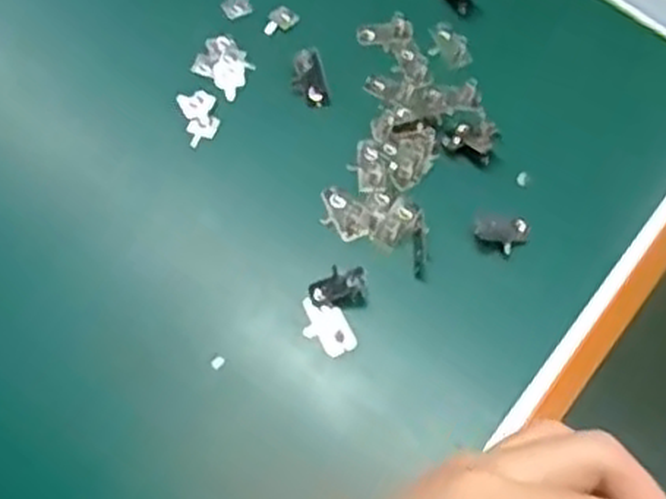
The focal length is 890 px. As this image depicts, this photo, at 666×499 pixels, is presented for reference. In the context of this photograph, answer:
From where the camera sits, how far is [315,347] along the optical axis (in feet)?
1.30

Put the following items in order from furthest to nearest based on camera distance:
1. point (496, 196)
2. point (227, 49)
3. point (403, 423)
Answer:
point (227, 49) > point (496, 196) > point (403, 423)

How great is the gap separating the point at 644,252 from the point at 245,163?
0.641 feet

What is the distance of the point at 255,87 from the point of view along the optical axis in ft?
1.52

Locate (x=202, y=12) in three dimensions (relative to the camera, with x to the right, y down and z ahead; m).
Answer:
(-0.070, -0.126, 0.483)

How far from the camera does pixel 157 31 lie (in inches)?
18.71

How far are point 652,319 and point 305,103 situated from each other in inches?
7.79

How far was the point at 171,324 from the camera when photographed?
0.41m

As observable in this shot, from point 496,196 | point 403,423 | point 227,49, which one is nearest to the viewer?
point 403,423

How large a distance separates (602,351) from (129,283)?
21.6 cm

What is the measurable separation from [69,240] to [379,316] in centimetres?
14.9

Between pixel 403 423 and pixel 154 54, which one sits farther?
pixel 154 54

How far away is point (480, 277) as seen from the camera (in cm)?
41.2

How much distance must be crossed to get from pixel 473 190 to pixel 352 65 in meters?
0.10

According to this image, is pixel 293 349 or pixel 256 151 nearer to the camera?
pixel 293 349

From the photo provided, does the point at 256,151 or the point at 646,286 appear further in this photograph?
the point at 256,151

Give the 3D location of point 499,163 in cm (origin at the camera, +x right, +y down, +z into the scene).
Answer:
(8.1, -4.2, 43.7)

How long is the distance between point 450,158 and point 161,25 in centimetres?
17.0

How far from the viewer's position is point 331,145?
1.463 ft

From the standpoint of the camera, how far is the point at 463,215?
0.42 metres

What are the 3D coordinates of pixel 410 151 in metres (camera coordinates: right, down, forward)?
(0.038, -0.048, 0.442)

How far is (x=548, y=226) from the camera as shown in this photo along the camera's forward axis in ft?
1.39

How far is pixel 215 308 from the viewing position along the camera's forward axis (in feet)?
1.34
